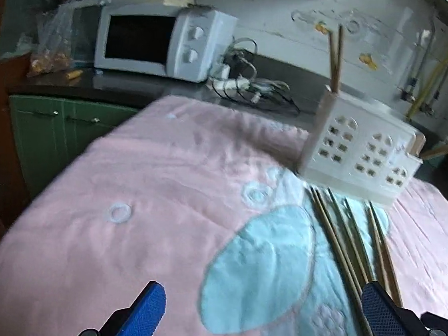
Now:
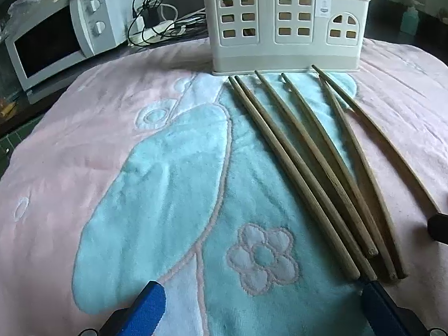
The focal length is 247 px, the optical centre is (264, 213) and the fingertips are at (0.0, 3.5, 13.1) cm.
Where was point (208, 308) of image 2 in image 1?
out of view
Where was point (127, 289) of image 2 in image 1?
[249, 324]
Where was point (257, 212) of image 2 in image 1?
[328, 298]
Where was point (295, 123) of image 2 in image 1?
[352, 245]
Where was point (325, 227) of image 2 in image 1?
[362, 316]
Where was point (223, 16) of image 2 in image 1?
[326, 138]
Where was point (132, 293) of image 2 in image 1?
[252, 327]
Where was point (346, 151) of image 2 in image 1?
[376, 274]
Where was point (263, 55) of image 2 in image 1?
[338, 178]
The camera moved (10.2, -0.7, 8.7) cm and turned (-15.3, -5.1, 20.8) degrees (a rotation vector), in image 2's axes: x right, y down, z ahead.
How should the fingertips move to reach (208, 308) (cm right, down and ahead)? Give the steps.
Same point in image 1: out of view, so can't triangulate
Depth ≈ 11.2 cm
Right of the camera ≈ -2.8 cm
Down from the camera ≈ 4.6 cm
Offset = (right, down, depth) − fingertips = (-2.8, 4.6, 11.2) − (0.0, 3.5, 13.1) = (-2.8, 1.1, -1.9) cm
Between the fingers? maybe
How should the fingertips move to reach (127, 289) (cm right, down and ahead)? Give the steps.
Same point in image 1: (249, 324)
Lens distortion: too large to triangulate
Depth ≈ 11.5 cm
Right of the camera ≈ -7.5 cm
Down from the camera ≈ 4.1 cm
Offset = (right, down, depth) − fingertips = (-7.5, 4.1, 11.5) − (0.0, 3.5, 13.1) = (-7.5, 0.6, -1.6) cm
Between the fingers? no
